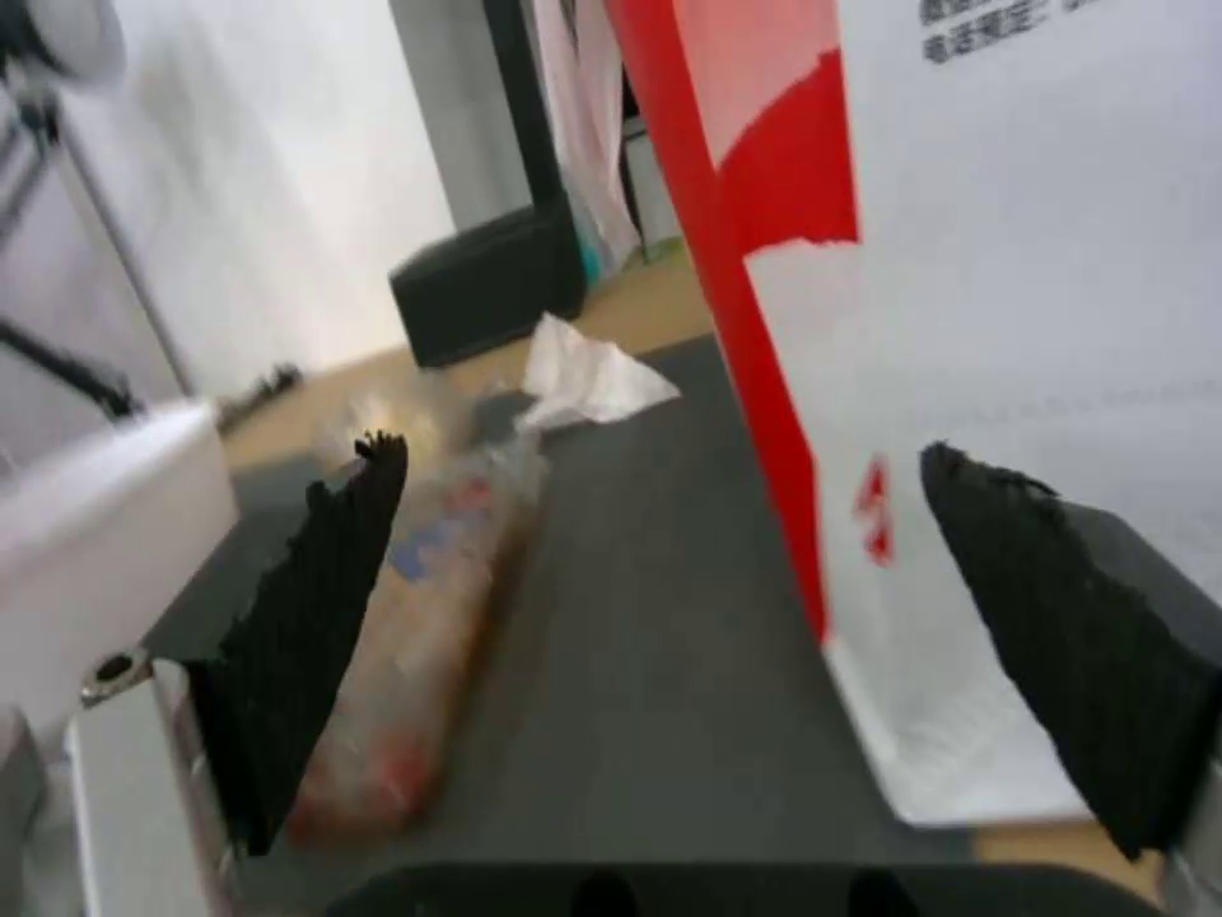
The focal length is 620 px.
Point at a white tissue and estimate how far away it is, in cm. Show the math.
Pixel: (579, 377)
Edges: (526, 371), (669, 399)
Span in pixels = √((669 - 526)² + (399 - 371)²) = 146 px
Physical span ≈ 11.1 cm
Distance from the camera = focal length · physical span / span in pixels = 620 · 11.1 / 146 = 47.1 cm
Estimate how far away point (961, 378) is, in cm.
14.2
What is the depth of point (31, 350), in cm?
80.4
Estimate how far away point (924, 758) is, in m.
0.180
